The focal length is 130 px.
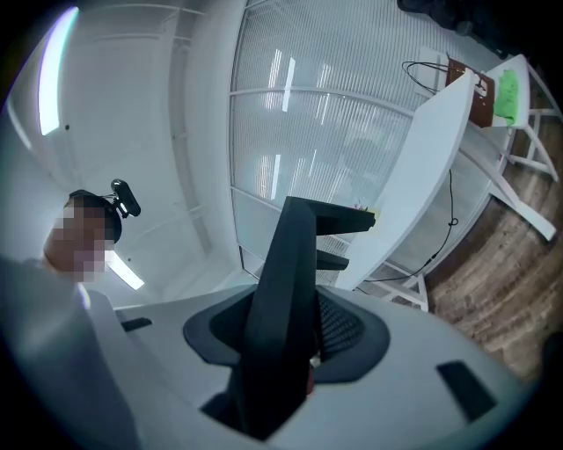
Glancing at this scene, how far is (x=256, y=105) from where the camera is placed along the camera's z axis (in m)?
0.951

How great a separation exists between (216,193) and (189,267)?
2200mm

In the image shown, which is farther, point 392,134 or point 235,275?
point 235,275

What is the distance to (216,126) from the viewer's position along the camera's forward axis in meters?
1.245

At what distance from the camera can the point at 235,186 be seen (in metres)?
1.581

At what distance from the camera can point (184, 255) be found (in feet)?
8.332

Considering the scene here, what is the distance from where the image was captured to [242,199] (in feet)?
5.324

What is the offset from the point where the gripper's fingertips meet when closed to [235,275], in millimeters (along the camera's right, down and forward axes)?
(-1070, 1120, 2593)

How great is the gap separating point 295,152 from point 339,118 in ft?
1.397

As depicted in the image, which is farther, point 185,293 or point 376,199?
point 185,293

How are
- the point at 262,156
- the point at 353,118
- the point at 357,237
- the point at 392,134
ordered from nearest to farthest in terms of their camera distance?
1. the point at 392,134
2. the point at 353,118
3. the point at 357,237
4. the point at 262,156

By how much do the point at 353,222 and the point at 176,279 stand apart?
3801 mm

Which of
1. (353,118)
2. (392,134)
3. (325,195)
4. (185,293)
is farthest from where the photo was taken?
(185,293)

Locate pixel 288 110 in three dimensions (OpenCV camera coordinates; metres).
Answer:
(0.033, -0.862, 0.850)

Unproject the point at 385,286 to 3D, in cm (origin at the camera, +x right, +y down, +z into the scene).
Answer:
(70.3, 44.7, 74.4)

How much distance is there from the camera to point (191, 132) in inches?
60.25

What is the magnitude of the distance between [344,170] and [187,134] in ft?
7.569

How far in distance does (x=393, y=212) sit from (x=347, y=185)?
0.504m

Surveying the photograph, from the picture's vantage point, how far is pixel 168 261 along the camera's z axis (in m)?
2.261

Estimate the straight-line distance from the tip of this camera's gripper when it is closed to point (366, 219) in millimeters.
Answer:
195

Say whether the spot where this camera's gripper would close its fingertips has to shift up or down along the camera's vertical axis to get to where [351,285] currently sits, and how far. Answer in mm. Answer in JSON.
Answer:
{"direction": "down", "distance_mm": 234}

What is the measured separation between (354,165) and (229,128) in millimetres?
1282

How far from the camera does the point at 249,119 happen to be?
1.061m

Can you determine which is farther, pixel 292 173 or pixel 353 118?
pixel 292 173

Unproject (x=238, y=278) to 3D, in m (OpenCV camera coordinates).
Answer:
(-0.989, 1.216, 2.670)

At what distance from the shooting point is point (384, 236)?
1.497ft

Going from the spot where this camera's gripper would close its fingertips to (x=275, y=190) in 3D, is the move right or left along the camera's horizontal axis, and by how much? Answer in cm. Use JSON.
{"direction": "left", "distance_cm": 8.0}
